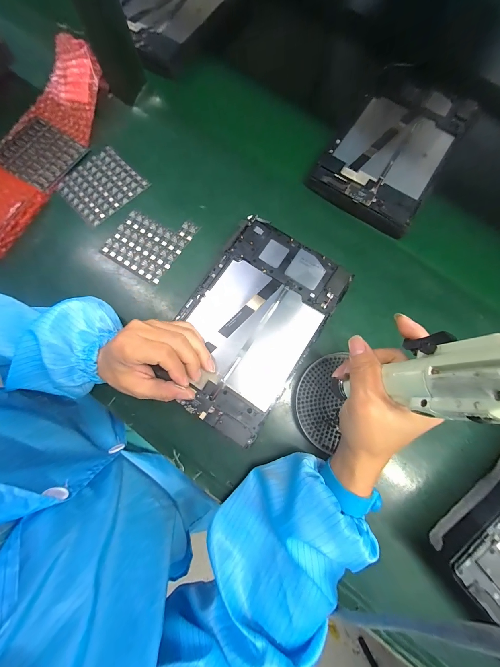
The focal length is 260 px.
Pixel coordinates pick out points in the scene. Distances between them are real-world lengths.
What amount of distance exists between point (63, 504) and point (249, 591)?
18.3 centimetres

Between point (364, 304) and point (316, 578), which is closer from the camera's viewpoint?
point (316, 578)

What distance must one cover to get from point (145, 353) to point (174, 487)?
266 mm

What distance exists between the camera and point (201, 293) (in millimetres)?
312

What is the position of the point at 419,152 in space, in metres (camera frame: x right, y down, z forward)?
(0.237, -0.253, 0.363)

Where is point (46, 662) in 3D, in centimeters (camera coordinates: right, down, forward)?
(-12.4, 20.1, 15.9)

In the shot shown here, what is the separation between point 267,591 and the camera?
22.8 centimetres

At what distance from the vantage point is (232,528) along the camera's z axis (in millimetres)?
264

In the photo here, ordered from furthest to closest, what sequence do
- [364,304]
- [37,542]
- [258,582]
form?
[364,304] > [258,582] > [37,542]

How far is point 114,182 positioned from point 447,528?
0.581 m

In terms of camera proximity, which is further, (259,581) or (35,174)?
(35,174)

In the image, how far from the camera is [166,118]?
1.270 ft

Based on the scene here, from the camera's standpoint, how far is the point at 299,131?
38.0 cm

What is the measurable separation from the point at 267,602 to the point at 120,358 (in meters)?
0.247

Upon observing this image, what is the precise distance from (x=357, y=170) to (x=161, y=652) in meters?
0.559

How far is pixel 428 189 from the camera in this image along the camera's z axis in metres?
0.357

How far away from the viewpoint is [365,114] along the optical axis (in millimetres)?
376

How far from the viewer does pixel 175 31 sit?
411 millimetres

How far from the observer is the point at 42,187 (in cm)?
36.4

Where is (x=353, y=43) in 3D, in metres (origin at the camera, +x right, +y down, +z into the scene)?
(0.258, -0.722, 0.648)

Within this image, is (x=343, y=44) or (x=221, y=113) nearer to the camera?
(x=221, y=113)

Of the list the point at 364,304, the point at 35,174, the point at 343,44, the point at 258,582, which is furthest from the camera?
the point at 343,44

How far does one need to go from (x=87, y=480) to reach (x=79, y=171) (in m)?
0.403
